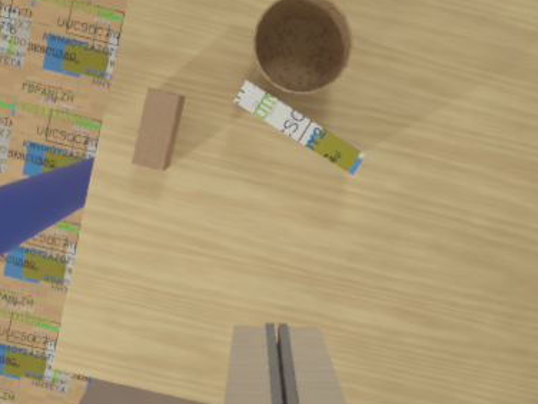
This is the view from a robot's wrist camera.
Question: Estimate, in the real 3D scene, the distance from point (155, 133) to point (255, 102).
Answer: 9.2 centimeters

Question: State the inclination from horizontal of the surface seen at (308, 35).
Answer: 0°

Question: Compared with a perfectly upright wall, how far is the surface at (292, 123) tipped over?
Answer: 90°

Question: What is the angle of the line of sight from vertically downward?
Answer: 10°

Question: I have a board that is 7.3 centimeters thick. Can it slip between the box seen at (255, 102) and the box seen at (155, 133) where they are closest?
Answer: No

